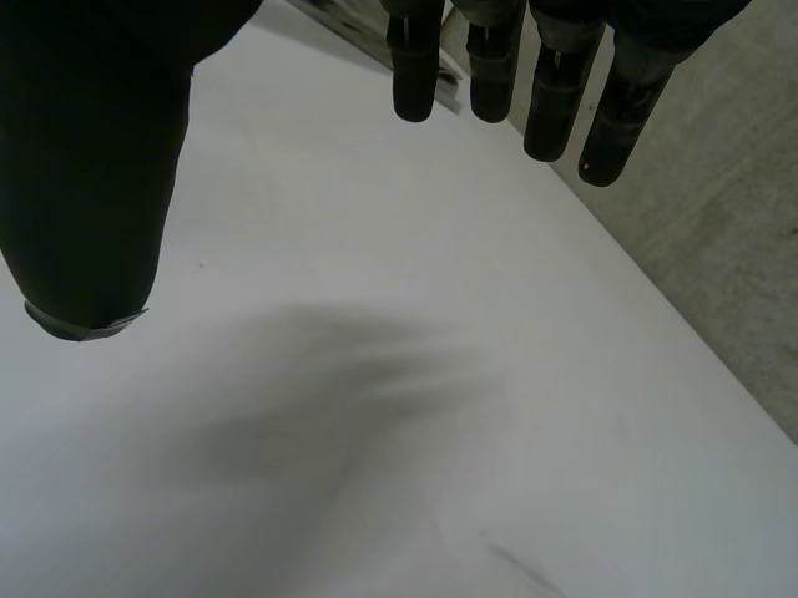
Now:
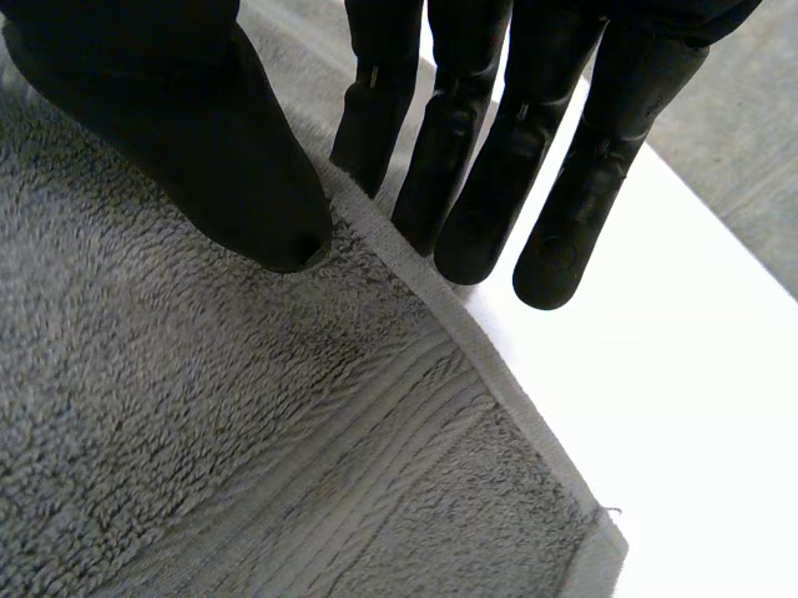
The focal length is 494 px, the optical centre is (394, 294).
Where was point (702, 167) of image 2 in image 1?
[619, 218]
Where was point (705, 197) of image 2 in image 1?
[621, 241]
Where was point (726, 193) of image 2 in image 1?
[636, 239]
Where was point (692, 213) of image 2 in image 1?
[611, 255]
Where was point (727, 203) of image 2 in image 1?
[638, 247]
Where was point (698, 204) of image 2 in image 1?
[616, 247]
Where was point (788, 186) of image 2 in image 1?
[679, 235]
